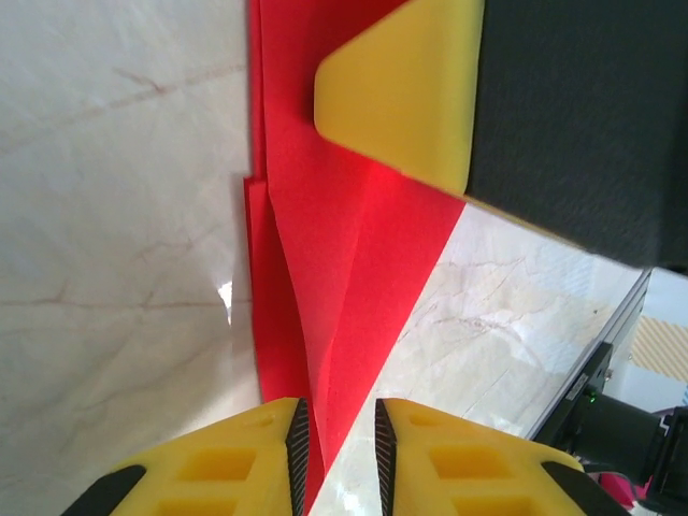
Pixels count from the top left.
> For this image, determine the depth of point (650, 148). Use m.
0.064
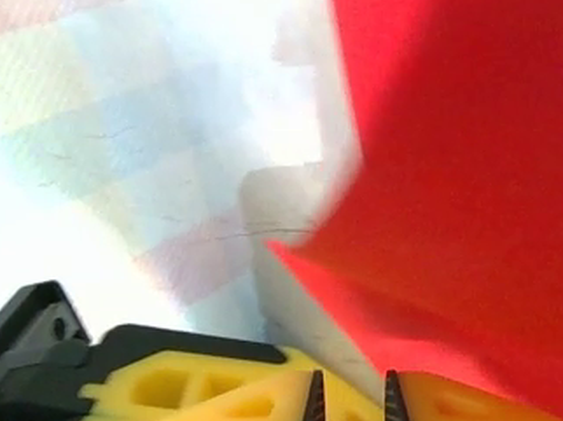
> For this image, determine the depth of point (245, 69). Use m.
0.121
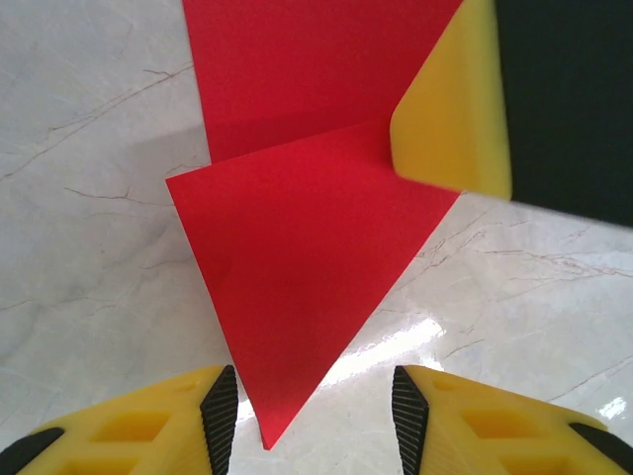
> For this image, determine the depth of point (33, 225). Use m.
0.110
